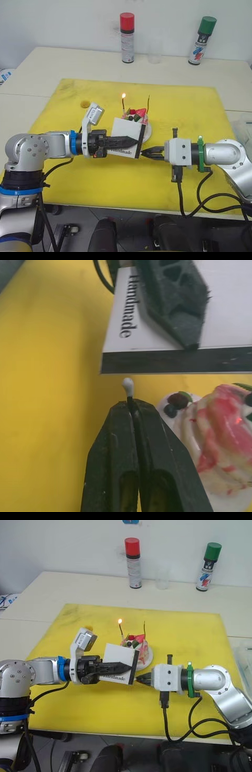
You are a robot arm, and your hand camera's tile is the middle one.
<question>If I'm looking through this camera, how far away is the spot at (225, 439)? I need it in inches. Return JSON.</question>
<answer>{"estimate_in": 6.2}</answer>
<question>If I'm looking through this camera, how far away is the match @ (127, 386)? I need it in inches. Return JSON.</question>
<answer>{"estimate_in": 4.3}</answer>
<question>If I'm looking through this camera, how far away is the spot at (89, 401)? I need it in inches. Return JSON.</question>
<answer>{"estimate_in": 7.2}</answer>
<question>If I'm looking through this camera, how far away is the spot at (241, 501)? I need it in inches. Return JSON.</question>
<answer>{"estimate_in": 6.8}</answer>
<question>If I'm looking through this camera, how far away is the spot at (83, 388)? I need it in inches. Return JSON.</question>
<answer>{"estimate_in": 7.4}</answer>
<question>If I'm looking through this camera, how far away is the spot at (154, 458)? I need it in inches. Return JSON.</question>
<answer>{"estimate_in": 2.5}</answer>
